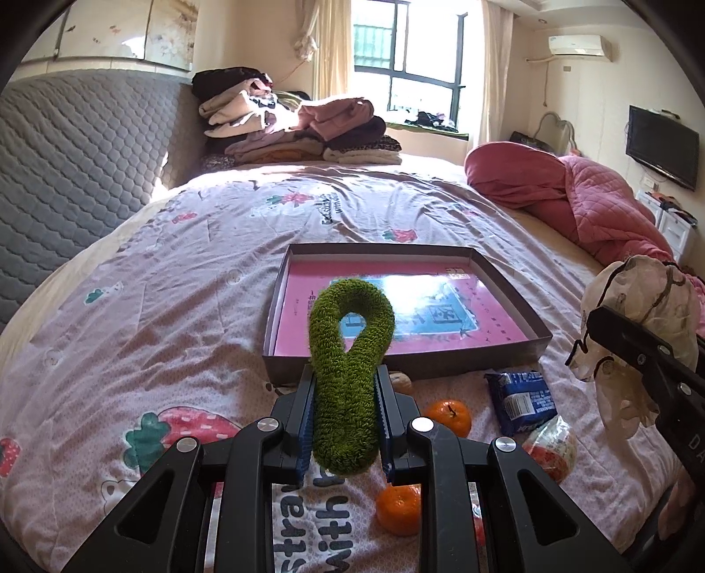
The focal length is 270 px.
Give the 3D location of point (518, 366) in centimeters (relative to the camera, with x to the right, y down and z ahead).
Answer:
(18.7, 7.0, 25.1)

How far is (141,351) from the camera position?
0.772ft

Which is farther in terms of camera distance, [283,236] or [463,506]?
[283,236]

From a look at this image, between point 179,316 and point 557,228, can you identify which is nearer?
point 179,316

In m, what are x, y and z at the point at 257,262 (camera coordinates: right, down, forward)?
(-0.135, -0.059, 0.389)

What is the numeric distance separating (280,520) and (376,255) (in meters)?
0.36

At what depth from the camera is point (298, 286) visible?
350 millimetres

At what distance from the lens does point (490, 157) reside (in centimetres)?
76.6

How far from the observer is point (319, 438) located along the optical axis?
91 millimetres

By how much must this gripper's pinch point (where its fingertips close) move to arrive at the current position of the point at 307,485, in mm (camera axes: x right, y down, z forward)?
(-28, 91, 25)

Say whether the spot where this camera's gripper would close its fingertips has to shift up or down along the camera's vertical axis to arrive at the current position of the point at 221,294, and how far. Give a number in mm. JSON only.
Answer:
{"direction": "up", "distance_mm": 45}

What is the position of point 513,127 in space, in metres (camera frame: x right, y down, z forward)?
(1.942, -2.058, 2.261)

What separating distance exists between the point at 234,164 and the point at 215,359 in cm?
119.0

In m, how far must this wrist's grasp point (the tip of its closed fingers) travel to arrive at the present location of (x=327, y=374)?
0.03

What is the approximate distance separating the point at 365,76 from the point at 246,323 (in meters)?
3.53

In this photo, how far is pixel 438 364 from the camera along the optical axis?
23.0cm

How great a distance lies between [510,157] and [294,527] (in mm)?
1060

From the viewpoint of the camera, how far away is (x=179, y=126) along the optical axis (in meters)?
0.84

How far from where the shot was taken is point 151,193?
72.4 cm

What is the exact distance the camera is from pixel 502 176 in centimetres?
75.0

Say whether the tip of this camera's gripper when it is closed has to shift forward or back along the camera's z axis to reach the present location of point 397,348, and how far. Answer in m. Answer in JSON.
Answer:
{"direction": "forward", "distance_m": 0.135}

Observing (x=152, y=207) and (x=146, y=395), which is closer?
(x=146, y=395)

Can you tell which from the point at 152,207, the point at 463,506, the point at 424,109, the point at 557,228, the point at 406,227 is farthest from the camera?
the point at 424,109

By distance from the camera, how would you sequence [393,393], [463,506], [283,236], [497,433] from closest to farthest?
[463,506]
[393,393]
[497,433]
[283,236]

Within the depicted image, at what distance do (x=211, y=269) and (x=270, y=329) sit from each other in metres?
0.19

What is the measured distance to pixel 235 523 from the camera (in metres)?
0.04

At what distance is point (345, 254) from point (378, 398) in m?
0.33
